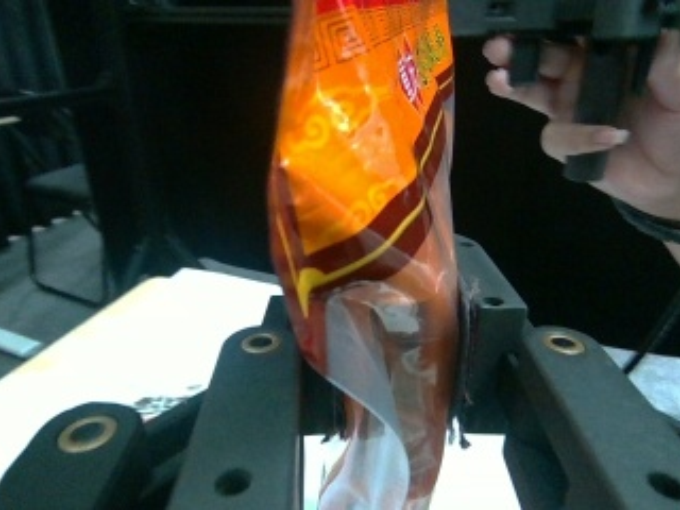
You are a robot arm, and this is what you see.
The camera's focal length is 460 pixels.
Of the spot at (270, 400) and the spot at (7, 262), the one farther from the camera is the spot at (7, 262).
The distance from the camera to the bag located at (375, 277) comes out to 6.4 cm.
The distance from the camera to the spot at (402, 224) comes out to 6.4 cm.
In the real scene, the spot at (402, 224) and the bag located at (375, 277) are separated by 0.8 cm, point to point.
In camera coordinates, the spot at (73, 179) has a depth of 164.3 cm.
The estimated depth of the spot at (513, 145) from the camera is 101.4 cm.
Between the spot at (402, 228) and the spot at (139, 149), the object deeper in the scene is the spot at (139, 149).
